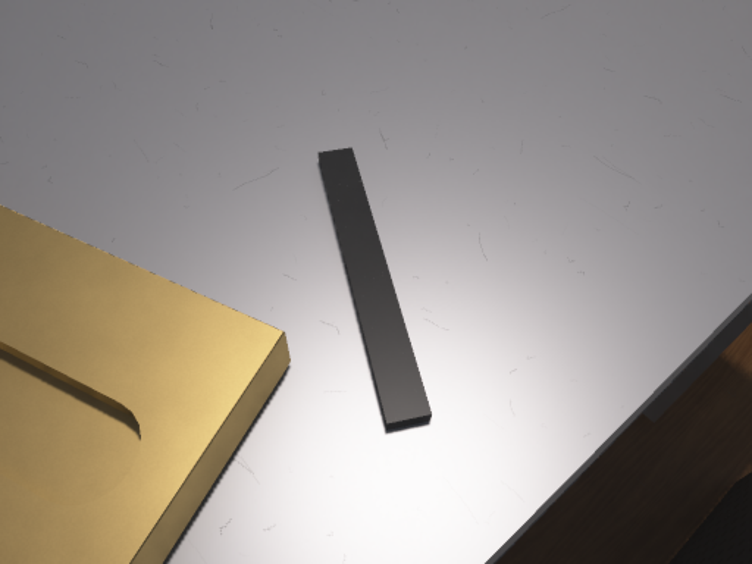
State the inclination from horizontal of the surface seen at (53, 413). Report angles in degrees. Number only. 0
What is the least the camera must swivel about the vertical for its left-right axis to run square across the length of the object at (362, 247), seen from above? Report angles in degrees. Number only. 14
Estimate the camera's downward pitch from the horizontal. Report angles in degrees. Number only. 55
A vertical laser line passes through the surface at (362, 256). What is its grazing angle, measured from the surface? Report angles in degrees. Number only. 90
